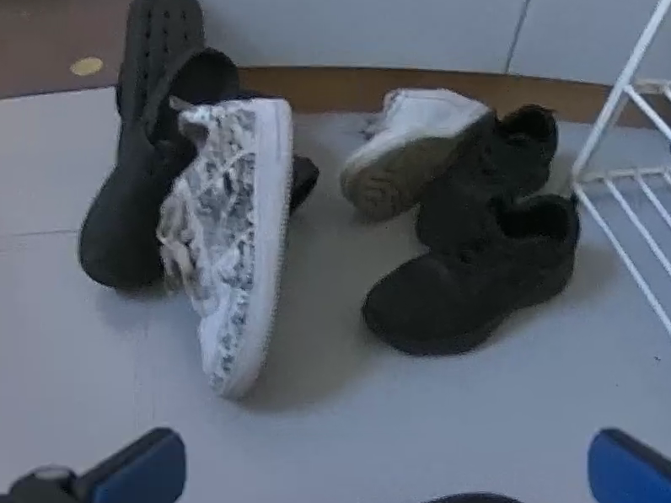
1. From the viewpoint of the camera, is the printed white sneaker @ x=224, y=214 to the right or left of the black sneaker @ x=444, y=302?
Left
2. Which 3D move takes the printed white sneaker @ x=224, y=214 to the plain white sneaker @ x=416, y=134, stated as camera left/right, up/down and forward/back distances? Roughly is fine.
19 cm right, 12 cm up, 20 cm forward
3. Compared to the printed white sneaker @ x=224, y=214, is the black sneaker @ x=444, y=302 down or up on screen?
Down
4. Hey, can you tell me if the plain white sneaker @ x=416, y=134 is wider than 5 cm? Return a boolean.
True
